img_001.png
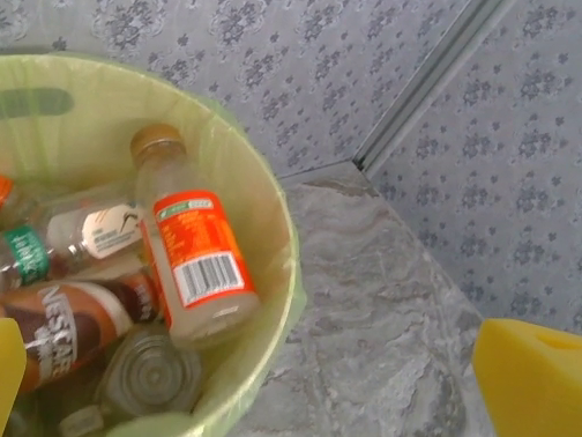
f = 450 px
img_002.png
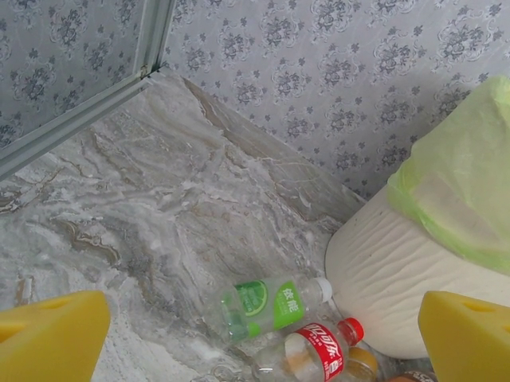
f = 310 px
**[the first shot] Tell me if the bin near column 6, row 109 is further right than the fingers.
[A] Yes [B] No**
B

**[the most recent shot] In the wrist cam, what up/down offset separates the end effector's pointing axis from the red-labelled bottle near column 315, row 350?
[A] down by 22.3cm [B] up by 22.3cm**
A

